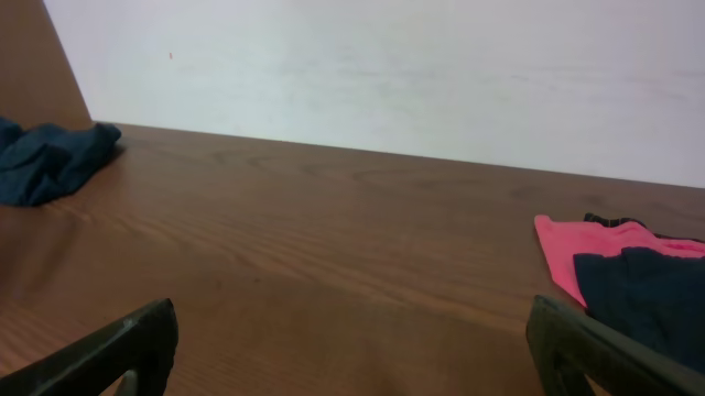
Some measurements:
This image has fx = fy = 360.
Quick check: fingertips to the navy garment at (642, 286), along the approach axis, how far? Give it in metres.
0.185 m.
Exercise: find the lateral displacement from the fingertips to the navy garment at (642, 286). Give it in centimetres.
Right 26.1 cm.
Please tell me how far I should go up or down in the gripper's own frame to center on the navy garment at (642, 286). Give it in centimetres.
Down 13.4 cm.
